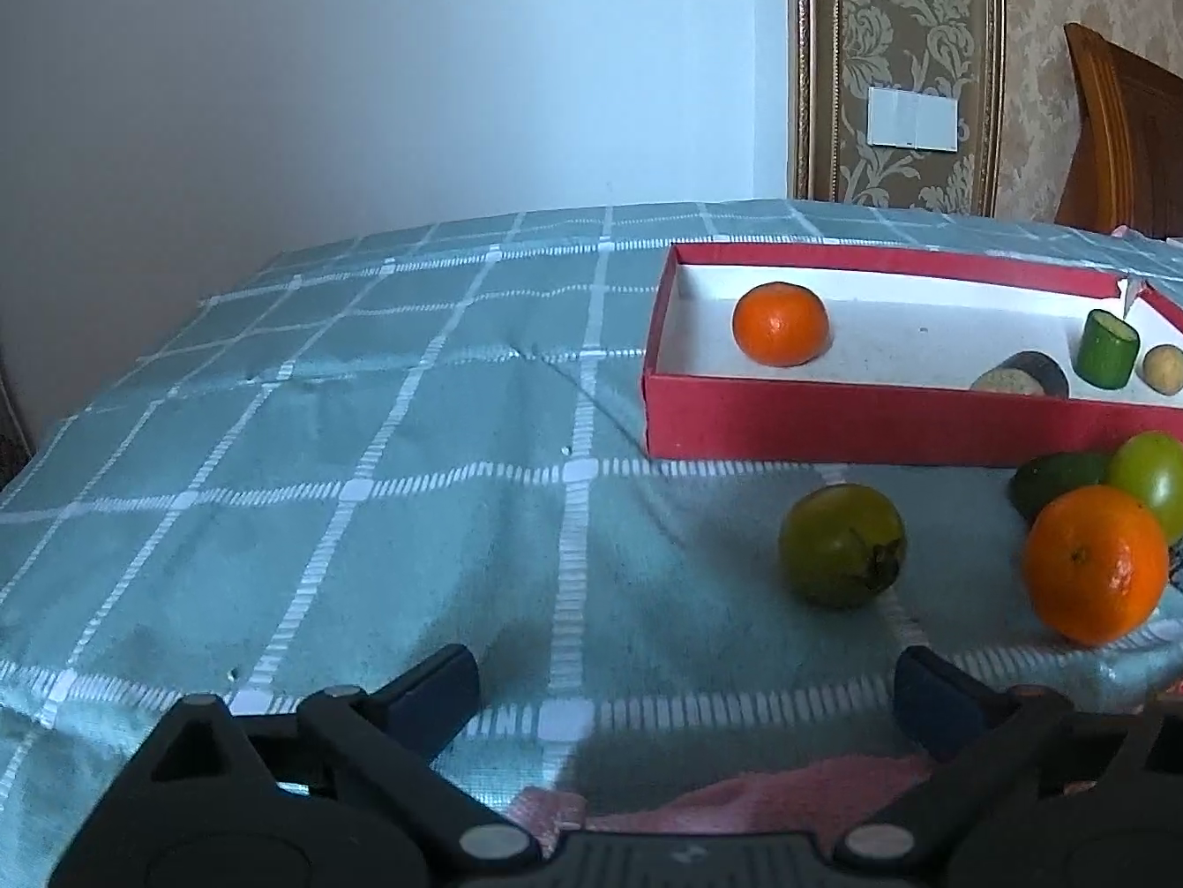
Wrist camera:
please estimate depth for the tablecloth at 354,430
Use inches. No need to be exact. Leave out the unit.
11
Tell me if the green fruit at 841,545 is wider than 0.9 inches. True or false?
true
